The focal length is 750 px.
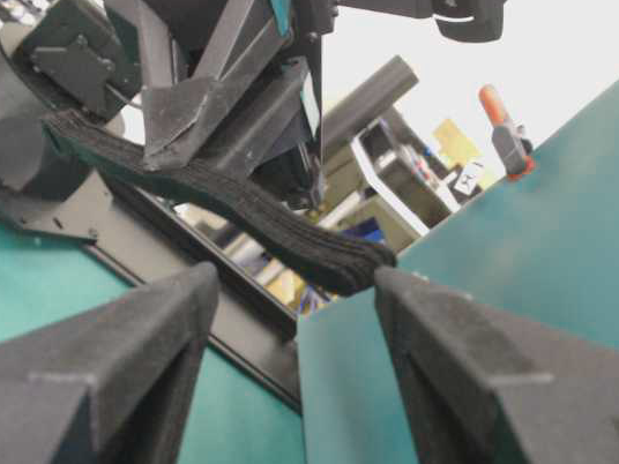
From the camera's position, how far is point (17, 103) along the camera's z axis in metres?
0.56

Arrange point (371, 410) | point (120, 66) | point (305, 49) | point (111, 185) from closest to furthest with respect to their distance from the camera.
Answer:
1. point (305, 49)
2. point (120, 66)
3. point (371, 410)
4. point (111, 185)

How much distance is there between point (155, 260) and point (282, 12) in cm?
56.1

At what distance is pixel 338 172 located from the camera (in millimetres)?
4017

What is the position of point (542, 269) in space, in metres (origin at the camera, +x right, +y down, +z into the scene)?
(0.209, 0.034, 0.668)

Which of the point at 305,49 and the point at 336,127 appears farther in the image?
the point at 336,127

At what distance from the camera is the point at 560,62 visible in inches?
132.71

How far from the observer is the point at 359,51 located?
335.6cm

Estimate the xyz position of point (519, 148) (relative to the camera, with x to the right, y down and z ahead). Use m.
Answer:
(0.233, -0.093, 0.835)

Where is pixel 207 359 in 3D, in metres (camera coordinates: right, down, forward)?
(-0.094, 0.118, 0.688)

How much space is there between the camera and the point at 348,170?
400.6cm

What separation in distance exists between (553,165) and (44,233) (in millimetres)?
508

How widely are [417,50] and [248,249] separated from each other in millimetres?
1169

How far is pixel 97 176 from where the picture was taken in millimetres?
723

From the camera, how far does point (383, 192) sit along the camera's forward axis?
2836 millimetres

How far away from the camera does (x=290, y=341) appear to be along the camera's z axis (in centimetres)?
90.3

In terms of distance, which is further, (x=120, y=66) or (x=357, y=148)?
(x=357, y=148)

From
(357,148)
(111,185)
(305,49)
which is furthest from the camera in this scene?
(357,148)

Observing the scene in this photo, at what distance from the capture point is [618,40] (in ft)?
10.85

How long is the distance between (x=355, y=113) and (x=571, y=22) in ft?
3.39

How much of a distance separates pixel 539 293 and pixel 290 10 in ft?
1.54

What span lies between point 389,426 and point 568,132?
0.38 m

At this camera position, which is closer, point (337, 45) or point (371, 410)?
point (371, 410)
